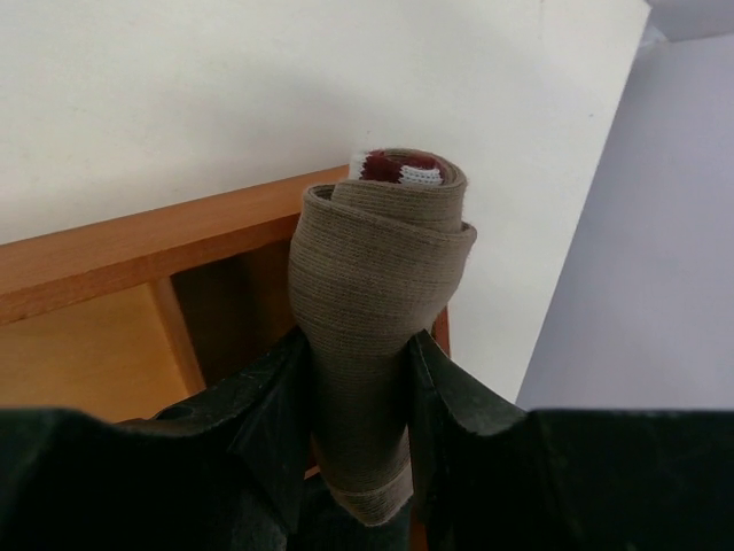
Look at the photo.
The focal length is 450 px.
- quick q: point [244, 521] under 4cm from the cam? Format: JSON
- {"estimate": false}
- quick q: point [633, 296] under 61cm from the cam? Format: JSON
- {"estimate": true}
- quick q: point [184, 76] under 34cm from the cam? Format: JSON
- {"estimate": true}
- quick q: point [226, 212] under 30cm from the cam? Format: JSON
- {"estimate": true}
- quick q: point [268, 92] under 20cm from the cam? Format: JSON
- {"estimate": true}
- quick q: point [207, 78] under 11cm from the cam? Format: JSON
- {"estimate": false}
